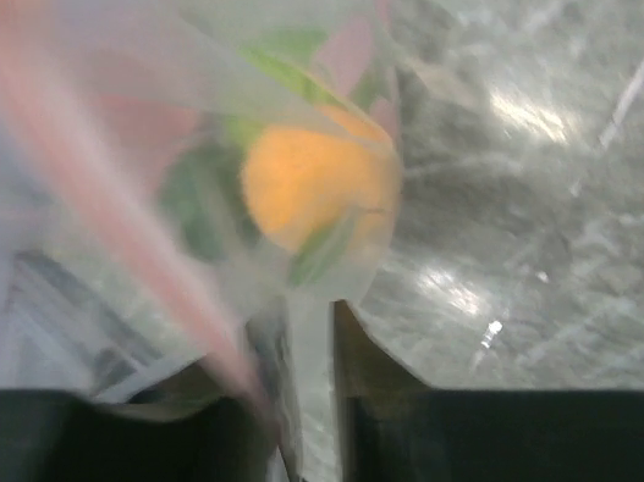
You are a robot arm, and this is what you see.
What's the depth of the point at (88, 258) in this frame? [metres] About 0.545 metres.
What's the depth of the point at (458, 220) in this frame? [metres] About 0.322 metres.
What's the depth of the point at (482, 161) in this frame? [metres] About 0.311 metres.
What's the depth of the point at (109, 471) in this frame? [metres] About 0.036 metres.
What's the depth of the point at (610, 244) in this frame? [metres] About 0.278 metres.
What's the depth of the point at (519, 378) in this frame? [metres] About 0.311 metres.
